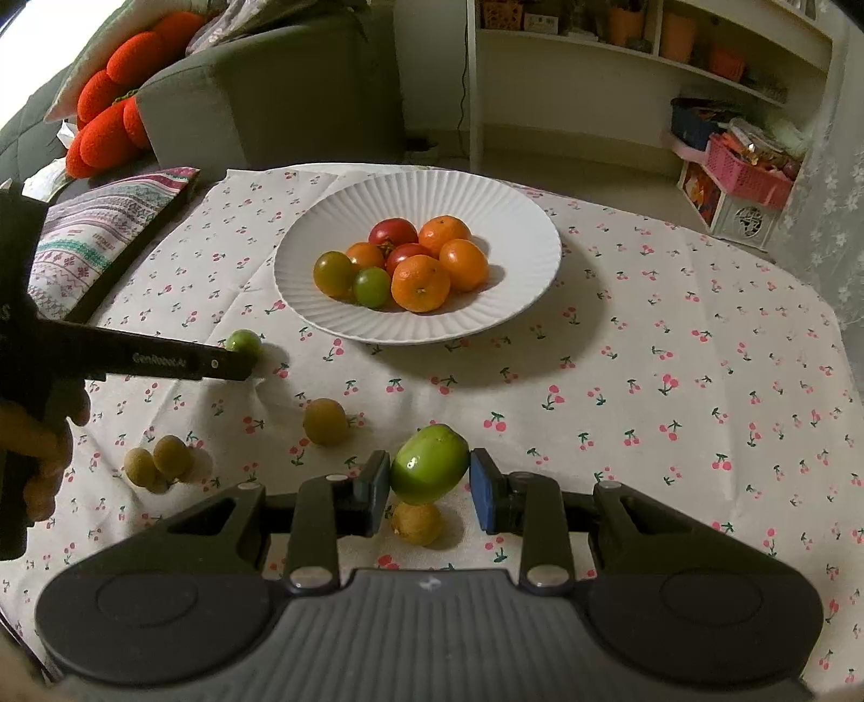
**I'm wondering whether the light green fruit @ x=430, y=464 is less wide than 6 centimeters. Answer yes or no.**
yes

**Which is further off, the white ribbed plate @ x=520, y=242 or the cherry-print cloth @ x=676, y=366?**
That would be the white ribbed plate.

